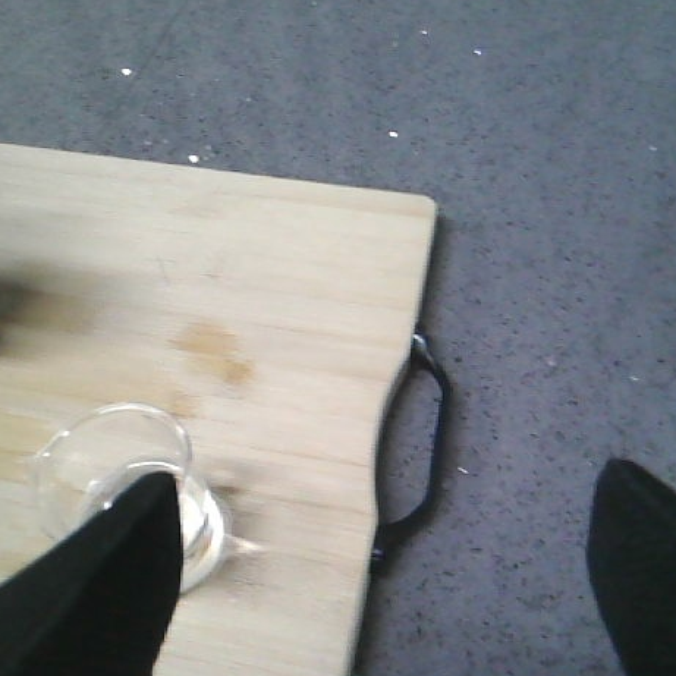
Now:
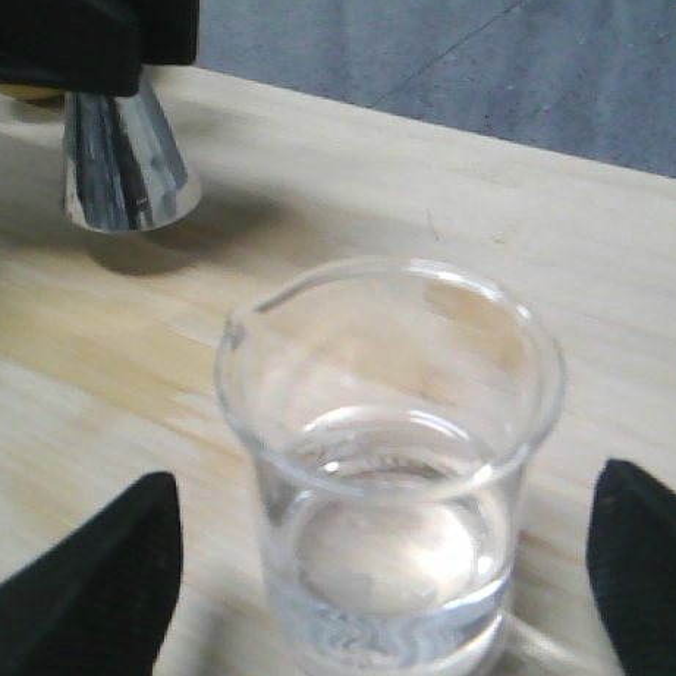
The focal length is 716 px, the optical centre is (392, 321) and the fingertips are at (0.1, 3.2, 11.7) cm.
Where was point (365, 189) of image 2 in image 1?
[108, 248]
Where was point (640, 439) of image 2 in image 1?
[300, 411]
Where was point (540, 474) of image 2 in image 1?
[244, 450]
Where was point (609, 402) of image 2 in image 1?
[284, 390]
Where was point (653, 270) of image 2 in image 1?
[313, 277]
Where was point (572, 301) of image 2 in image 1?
[263, 317]
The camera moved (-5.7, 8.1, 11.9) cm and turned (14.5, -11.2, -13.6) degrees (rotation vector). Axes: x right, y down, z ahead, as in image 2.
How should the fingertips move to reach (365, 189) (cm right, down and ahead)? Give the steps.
Same point in image 1: (108, 248)
Lens distortion: small
With the camera's turn undone = (108, 248) rotated by (-14.5, 11.2, 13.6) degrees = (263, 383)
Disparity in y = 383 - 189 = 194 px
Pixels from centre = 383 - 321 = 62 px
Depth = (focal length × move down - pixels from centre × move ahead) / disparity = (716 × 8.1 - 62 × 11.9) / 194 = (5799.6 - 737.8) / 194 = 5061.8 / 194 = 26.1 cm
Right of the camera = (x - centre x) × depth / focal length = (365 - 392) × 26.1 / 716 = -1.0 cm
Down from the camera = (y - centre y) × depth / focal length = (189 - 321) × 26.1 / 716 = -4.8 cm
From the fingertips = (right, down, depth) - fingertips = (-1.0, -4.8, 26.1) - (0.1, 3.2, 11.7) = (-1.1, -8.0, 14.4) cm
If I closed now, would that point be between the fingertips? no
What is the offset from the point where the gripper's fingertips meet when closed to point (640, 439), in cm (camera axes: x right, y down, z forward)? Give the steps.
Same point in image 1: (300, 411)
Lens distortion: small
With the camera's turn undone = (300, 411) rotated by (-14.5, 11.2, 13.6) degrees = (397, 593)
Disparity in x = 397 - 640 = -243 px
Pixels from centre = 397 - 392 = 5 px
Depth = (focal length × move right - pixels from centre × move ahead) / disparity = (716 × (-5.7) - 5 × 11.9) / (-243) = (-4081.2 - 59.5) / (-243) = -4140.7 / (-243) = 17.0 cm
Right of the camera = (x - centre x) × depth / focal length = (640 - 392) × 17.0 / 716 = 5.9 cm
Down from the camera = (y - centre y) × depth / focal length = (439 - 321) × 17.0 / 716 = 2.8 cm
From the fingertips = (right, down, depth) - fingertips = (5.9, 2.8, 17.0) - (0.1, 3.2, 11.7) = (5.8, -0.4, 5.3) cm
If I closed now, would that point be between the fingertips? no
